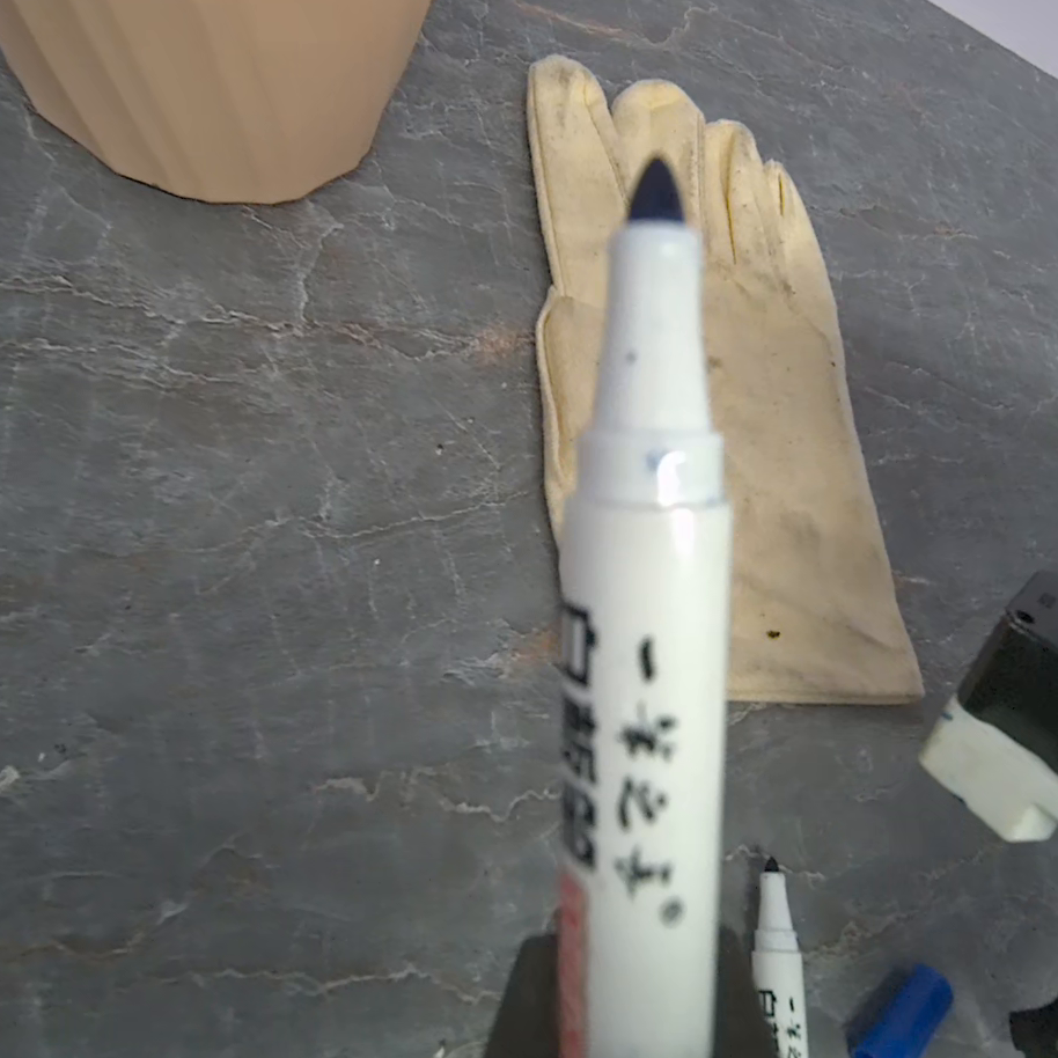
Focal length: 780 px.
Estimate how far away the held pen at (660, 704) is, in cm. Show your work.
Actual size ~ 1.2 cm
Opposite edges: (561, 704), (726, 704)
Size in the image = 726 - 561 = 165 px
Distance from the camera = focal length * actual size / size in the image = 780 * 1.2 / 165 = 5.7 cm
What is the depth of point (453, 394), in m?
0.250
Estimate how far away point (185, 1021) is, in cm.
16.6
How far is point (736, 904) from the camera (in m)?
0.225
